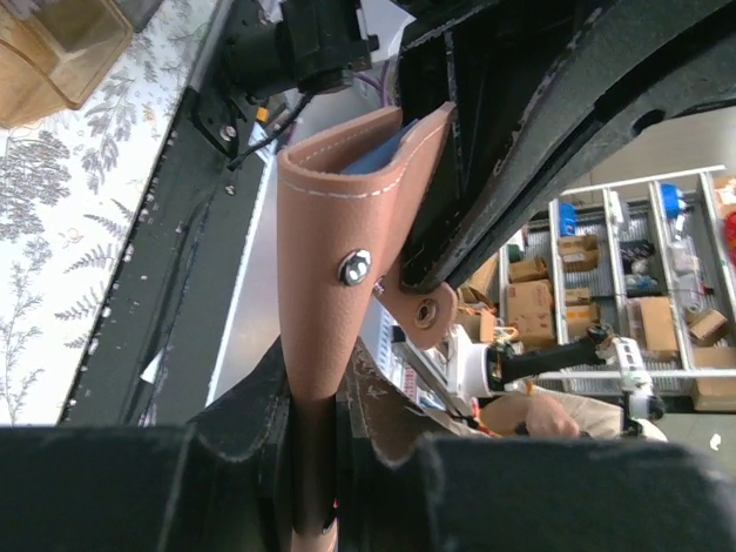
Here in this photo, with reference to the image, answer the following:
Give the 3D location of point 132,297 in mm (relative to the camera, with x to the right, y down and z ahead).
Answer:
(-174, 16, 357)

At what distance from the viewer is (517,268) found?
4.470 metres

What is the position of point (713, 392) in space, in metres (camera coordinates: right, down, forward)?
(2.279, 0.776, 3.510)

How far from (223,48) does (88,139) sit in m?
0.194

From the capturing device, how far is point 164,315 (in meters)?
0.385

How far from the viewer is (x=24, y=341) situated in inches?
11.08

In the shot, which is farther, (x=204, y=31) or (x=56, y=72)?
(x=204, y=31)

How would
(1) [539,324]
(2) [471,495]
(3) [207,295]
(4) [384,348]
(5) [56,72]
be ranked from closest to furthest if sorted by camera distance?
(2) [471,495] → (5) [56,72] → (3) [207,295] → (4) [384,348] → (1) [539,324]

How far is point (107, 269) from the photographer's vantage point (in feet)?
1.123

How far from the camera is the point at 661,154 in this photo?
4.314 metres

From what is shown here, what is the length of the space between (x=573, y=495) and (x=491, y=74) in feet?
0.469

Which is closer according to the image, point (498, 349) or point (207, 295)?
point (207, 295)

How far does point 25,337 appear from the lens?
0.283 m

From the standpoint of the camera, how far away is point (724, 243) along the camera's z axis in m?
3.745

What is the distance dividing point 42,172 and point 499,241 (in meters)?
0.294

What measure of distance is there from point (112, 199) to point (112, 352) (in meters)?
0.111

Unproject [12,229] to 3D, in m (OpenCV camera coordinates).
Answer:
(-0.213, -0.028, 0.283)

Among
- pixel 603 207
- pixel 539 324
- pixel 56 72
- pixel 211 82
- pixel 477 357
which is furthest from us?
pixel 603 207

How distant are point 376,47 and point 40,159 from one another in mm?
275

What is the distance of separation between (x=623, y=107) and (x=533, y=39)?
0.101 feet

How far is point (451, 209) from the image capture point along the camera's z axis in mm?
155

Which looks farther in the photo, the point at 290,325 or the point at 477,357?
the point at 477,357

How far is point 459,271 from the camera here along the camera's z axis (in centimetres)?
16.0
